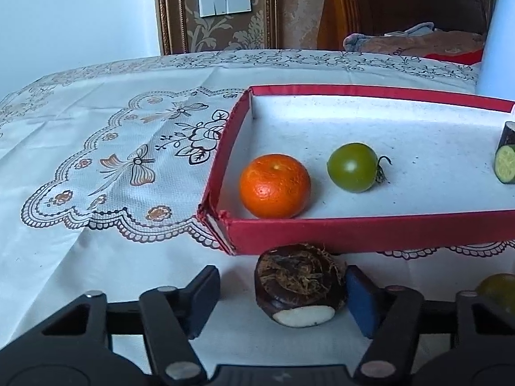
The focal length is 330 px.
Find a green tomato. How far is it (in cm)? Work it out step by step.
Pixel: (352, 165)
Opposite edges: (327, 167), (378, 167)
Size in the image = 378 - 327 = 51 px
True size ≈ 3.5 cm
Depth = focal length × true size / size in the image = 330 × 3.5 / 51 = 22.6 cm
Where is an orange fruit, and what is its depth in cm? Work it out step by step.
Pixel: (276, 185)
Opposite edges: (239, 186), (310, 186)
Size in the image = 310 - 239 = 71 px
True size ≈ 4.3 cm
Depth = focal length × true size / size in the image = 330 × 4.3 / 71 = 20.0 cm
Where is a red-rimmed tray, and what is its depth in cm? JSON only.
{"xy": [441, 195], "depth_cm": 23.0}
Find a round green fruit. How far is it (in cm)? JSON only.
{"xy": [508, 291], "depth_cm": 12.5}
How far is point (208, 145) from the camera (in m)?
0.296
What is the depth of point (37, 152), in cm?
30.1
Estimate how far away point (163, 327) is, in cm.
7.5
